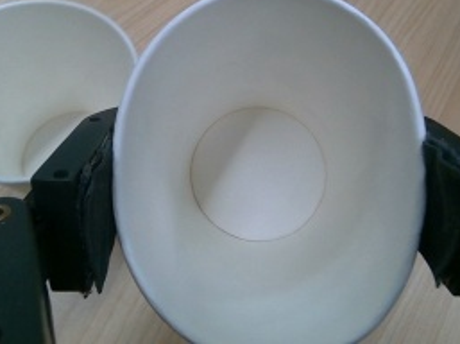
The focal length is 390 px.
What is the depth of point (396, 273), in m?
0.082
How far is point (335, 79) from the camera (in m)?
0.107
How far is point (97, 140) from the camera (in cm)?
8.3
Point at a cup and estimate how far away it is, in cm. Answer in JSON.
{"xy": [265, 174], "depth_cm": 13.9}
